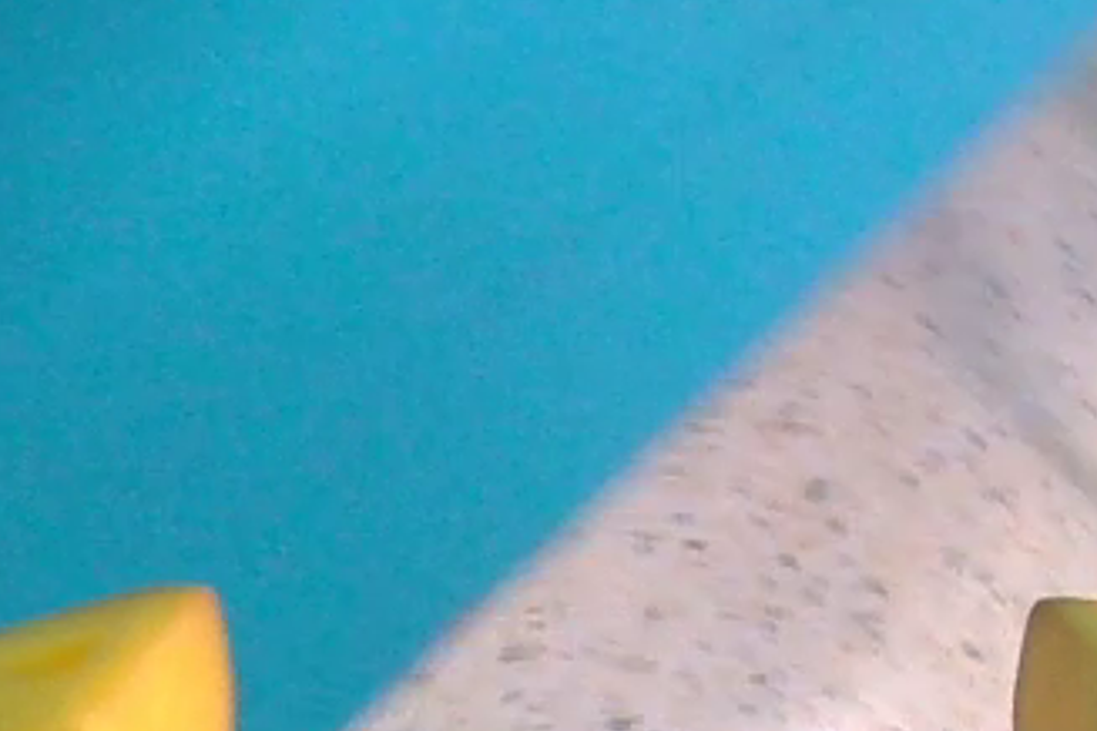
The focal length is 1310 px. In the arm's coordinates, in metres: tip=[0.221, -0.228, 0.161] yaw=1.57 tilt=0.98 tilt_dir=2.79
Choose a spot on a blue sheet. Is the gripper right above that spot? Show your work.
Blue sheet: at (169, 149)
Going straight down, the gripper lands at: (357, 702)
Error right in the image ≈ -0.029 m
Error up in the image ≈ 0.067 m
Image right, in the arm's axes = (cos(yaw), sin(yaw)) = (cos(1.57), sin(1.57)) = (0.001, 1.000)
Image up, in the arm's axes = (-sin(yaw), cos(yaw)) = (-1.000, 0.001)
Move = error right · image right + error up · image up = -0.029 · (0.001, 1.000) + 0.067 · (-1.000, 0.001) = (-0.067, -0.029) m
Target = tip + move = (0.221, -0.228) + (-0.067, -0.029) = (0.154, -0.257) m
Length of the move = √((-0.067)² + (-0.029)²) = 0.073 m
Lined up (within 0.02 m)? 0.073 ≥ 0.02, so no
